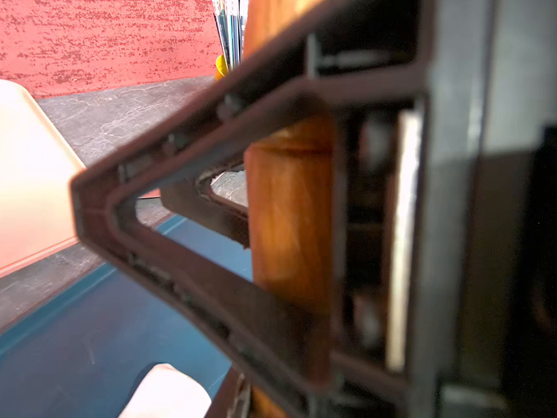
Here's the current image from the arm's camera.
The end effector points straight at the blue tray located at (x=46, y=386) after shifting 7.3 inches left and 4.6 inches down.
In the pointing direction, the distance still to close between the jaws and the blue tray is 2.3 inches.
